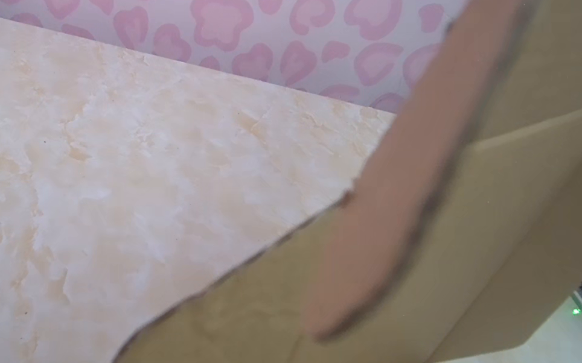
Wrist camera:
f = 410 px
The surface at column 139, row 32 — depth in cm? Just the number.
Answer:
57.2
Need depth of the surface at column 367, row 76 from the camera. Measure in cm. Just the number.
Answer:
67.5
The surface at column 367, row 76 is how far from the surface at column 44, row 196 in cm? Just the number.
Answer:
51.4
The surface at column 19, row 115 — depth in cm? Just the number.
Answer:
35.0
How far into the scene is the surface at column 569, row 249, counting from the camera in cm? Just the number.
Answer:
22.3
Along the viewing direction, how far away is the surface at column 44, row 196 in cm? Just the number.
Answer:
29.3
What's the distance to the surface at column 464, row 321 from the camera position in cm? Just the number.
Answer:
24.3
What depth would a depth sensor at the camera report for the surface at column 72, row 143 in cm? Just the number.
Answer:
34.9
